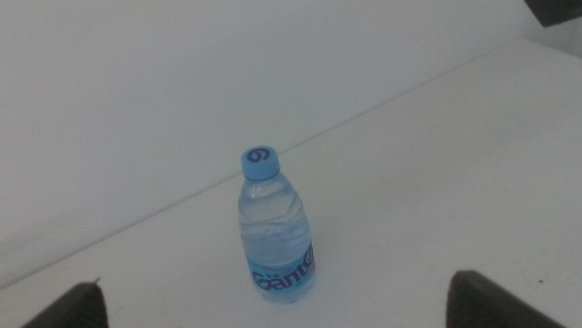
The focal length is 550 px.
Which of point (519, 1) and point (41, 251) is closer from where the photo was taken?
point (41, 251)

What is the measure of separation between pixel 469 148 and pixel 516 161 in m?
0.055

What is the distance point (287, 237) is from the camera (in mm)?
481

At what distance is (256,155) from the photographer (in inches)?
17.77

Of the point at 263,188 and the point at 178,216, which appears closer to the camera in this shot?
the point at 263,188

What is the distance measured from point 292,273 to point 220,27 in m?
0.273

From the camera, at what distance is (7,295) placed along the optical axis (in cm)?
60.6

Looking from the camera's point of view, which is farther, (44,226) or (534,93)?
(534,93)

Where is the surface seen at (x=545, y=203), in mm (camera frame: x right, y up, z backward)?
(264, -41, -590)

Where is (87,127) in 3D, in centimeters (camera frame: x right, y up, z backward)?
(-21.1, 3.8, -57.1)

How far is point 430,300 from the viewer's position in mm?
516

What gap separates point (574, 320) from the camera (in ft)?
1.577

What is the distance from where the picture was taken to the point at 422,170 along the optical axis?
66.2cm

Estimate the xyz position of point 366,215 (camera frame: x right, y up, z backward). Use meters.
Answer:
(0.083, -0.057, -0.617)

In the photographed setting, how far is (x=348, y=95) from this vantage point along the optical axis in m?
0.742

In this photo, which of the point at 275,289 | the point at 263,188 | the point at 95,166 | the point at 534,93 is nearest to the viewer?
the point at 263,188

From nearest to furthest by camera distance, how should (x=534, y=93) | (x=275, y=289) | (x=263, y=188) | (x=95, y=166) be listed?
(x=263, y=188) < (x=275, y=289) < (x=95, y=166) < (x=534, y=93)

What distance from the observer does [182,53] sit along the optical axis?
58.6 cm

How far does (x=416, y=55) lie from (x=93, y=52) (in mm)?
435

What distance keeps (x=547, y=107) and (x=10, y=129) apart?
624 millimetres

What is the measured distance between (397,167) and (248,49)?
0.224 metres

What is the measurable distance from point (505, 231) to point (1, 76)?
1.663 feet

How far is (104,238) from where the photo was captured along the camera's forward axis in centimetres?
65.2
